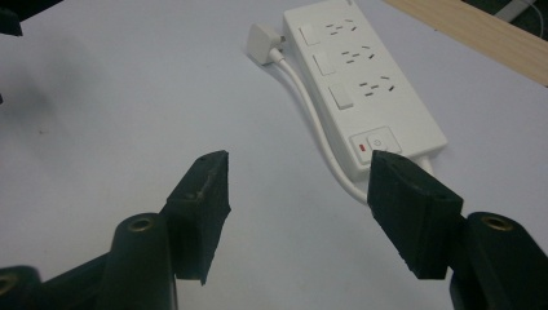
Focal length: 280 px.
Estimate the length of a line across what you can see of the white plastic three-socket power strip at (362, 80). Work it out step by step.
True size ≈ 9.2 cm
Endpoints: (314, 105), (396, 64)
Size in the image = √((396 − 314)² + (105 − 64)²) = 92 px
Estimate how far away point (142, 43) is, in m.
0.357
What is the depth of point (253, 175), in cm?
26.5
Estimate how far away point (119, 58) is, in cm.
34.8
